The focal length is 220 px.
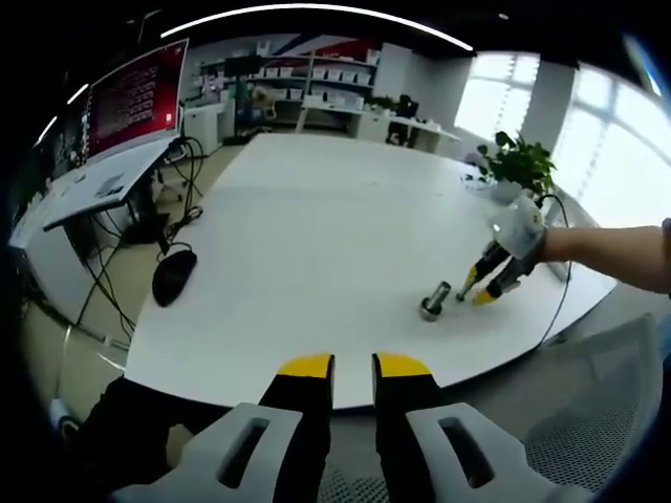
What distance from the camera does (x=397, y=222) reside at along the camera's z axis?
52.6 centimetres

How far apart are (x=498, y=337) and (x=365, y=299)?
0.258 m

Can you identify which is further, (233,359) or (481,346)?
(481,346)

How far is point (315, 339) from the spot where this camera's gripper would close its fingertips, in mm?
170

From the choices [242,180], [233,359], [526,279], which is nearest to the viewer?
[233,359]

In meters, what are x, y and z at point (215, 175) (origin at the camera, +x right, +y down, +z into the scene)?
(-1.530, -0.924, 2.102)

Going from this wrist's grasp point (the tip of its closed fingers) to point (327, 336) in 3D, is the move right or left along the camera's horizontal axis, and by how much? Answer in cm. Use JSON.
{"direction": "left", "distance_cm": 2.5}

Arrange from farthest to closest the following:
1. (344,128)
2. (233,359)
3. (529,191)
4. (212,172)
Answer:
(344,128) > (212,172) > (529,191) > (233,359)

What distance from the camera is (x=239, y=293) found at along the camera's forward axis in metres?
0.306

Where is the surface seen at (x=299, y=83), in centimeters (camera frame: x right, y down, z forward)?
(-88.4, -310.6, 303.3)

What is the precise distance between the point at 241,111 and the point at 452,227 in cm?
420.5

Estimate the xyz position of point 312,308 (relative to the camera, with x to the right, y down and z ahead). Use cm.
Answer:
(-5.1, 7.7, 31.4)

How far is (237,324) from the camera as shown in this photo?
0.885ft

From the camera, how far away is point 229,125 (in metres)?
2.902

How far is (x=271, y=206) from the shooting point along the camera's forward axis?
49.0 cm

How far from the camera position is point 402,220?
53.9cm

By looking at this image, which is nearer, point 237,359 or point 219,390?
point 219,390

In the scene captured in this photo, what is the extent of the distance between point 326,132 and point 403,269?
3.797 m

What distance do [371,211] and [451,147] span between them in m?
3.627

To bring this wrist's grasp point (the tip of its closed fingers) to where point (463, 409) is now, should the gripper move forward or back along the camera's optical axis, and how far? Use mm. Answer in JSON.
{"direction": "back", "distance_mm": 70}

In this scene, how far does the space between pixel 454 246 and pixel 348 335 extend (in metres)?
0.356

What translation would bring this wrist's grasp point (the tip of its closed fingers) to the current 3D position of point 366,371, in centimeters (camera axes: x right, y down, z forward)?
(2.5, 9.7, 13.1)

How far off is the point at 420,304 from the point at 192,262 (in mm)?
388

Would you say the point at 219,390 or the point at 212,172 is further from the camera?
the point at 212,172

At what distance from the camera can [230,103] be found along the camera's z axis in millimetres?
2703

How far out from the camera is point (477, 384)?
253mm

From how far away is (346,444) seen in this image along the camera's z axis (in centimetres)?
18.0
